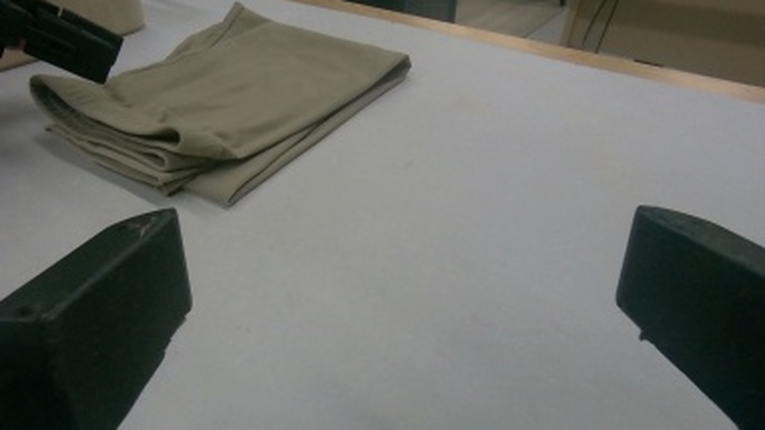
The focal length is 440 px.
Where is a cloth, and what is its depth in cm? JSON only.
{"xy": [181, 137], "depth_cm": 23.3}
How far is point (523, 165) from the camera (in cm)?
27.4
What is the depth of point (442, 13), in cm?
201.8
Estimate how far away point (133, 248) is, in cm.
6.9
